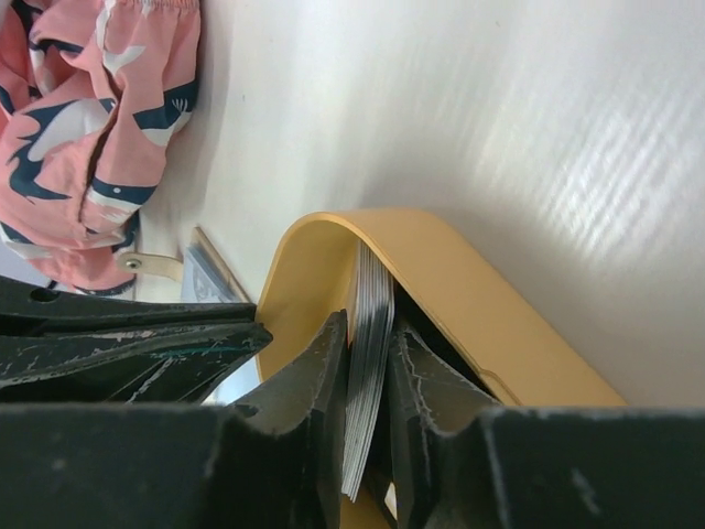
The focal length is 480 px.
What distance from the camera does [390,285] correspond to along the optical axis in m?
0.142

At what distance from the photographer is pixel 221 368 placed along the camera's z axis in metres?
0.187

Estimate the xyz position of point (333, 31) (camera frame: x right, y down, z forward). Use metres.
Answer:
(-0.008, -0.095, 0.194)

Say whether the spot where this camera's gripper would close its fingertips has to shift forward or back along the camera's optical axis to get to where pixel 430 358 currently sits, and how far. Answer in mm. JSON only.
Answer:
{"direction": "back", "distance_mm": 48}

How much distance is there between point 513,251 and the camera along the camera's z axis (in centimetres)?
14.6

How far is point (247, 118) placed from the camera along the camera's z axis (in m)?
0.258

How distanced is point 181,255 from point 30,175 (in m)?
0.107

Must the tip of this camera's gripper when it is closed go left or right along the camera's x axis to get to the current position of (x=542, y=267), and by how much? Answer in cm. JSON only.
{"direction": "right", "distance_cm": 5.2}

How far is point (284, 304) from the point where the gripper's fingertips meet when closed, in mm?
49

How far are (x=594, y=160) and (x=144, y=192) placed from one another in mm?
261

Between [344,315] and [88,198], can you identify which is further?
[88,198]

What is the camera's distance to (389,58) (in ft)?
0.568

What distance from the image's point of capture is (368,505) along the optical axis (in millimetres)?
172

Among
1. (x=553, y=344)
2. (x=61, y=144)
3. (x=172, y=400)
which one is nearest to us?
(x=553, y=344)

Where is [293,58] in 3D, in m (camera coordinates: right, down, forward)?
(-0.027, -0.094, 0.218)

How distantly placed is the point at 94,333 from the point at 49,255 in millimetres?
320

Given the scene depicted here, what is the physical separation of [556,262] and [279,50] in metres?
0.164

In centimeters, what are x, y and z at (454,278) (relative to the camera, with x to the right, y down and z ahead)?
(2.9, 0.4, 13.2)

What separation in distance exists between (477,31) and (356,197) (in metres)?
0.080

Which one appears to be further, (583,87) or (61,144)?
(61,144)

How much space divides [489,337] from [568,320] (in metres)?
0.032

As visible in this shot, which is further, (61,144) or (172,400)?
(61,144)

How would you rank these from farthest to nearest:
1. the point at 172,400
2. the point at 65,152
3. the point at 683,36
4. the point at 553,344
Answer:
the point at 65,152 > the point at 172,400 > the point at 553,344 > the point at 683,36

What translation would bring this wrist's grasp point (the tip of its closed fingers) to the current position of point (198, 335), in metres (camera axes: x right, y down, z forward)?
(-0.061, 0.009, 0.028)

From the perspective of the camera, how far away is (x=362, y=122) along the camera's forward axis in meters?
0.190

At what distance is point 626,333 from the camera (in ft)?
0.405

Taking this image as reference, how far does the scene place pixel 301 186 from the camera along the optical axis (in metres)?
0.229
